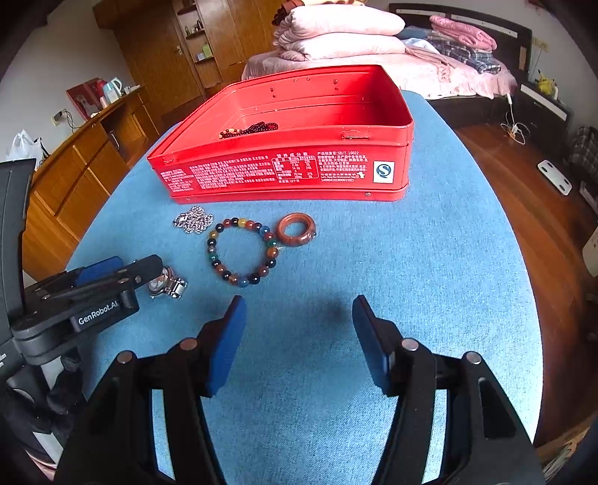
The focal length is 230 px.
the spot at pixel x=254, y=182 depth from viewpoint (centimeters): 18.8
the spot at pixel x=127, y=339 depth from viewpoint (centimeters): 14.5
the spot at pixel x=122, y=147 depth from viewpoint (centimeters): 113.6
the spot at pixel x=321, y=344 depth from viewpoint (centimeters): 12.3
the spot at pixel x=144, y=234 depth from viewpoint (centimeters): 22.0
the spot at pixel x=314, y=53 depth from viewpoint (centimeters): 79.8
